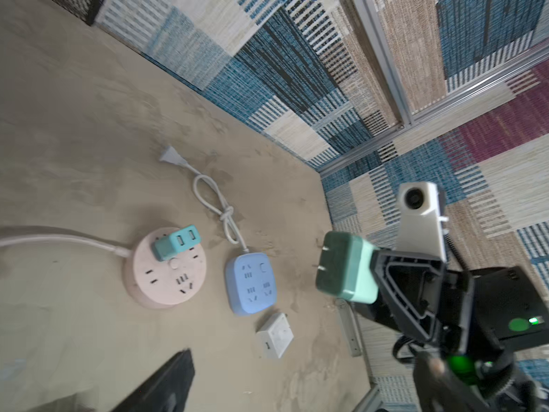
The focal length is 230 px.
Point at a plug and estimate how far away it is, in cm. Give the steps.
Location: (345, 272)
Opposite edges: (319, 260), (371, 271)
Apparent span = √((371 − 319)² + (271 − 260)²) = 53 px
Real span ≈ 3.8 cm
Depth = focal length × real span / apparent span = 230 × 3.8 / 53 = 16.5 cm
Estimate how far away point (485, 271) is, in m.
0.26
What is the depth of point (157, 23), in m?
0.43
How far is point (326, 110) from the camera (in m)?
0.72
